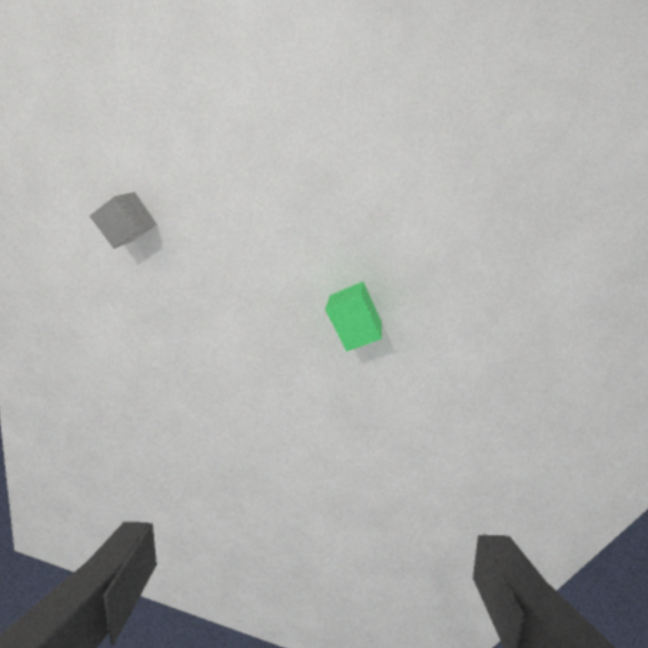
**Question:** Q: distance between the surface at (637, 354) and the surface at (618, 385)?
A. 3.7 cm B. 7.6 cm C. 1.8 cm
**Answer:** A. 3.7 cm

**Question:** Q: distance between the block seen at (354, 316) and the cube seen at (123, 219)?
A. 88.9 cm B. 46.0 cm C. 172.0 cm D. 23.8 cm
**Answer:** D. 23.8 cm

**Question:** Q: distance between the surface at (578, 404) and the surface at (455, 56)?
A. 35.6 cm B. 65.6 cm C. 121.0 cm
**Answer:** A. 35.6 cm

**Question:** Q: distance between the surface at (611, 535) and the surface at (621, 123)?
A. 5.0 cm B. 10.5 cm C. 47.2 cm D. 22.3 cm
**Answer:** C. 47.2 cm

